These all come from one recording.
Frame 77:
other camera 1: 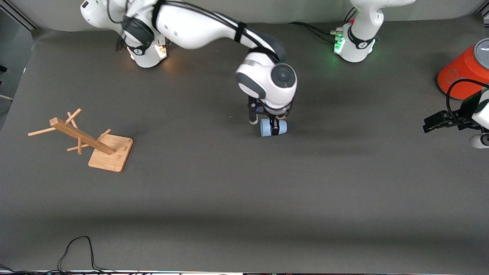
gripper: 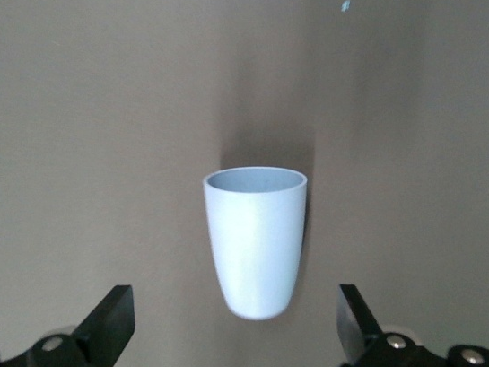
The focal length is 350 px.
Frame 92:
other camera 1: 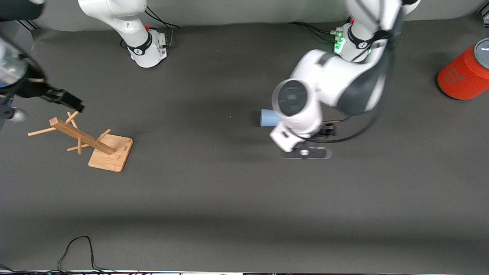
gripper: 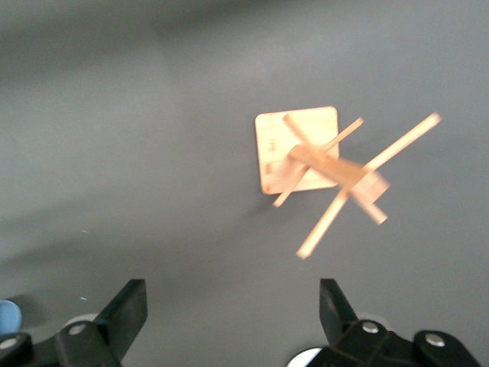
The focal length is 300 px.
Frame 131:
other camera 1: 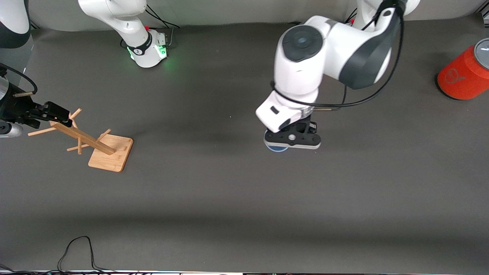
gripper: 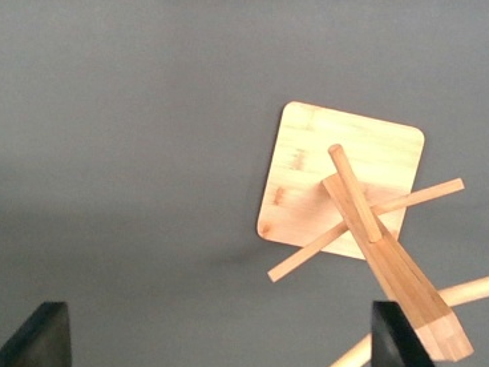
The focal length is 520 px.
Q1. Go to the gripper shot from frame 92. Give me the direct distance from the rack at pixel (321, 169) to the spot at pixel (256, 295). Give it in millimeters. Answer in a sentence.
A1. I'd say 399 mm.

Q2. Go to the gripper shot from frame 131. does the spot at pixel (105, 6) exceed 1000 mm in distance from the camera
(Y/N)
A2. N

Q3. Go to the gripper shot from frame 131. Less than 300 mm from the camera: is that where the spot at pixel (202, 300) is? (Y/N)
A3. N

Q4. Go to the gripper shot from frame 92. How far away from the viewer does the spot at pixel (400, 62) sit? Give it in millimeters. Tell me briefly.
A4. Estimated at 591 mm.

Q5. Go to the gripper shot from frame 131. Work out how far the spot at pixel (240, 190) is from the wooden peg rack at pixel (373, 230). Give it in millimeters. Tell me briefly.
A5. Approximately 255 mm.

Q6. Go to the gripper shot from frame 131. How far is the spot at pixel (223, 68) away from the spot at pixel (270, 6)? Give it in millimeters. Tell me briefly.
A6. Roughly 86 mm in a straight line.

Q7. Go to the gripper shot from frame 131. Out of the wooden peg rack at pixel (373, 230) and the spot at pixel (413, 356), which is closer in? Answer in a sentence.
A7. That would be the spot at pixel (413, 356).

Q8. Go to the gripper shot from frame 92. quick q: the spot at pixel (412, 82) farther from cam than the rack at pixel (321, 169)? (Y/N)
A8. Y

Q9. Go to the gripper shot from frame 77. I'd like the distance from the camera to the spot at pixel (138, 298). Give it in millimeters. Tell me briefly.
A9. About 313 mm.

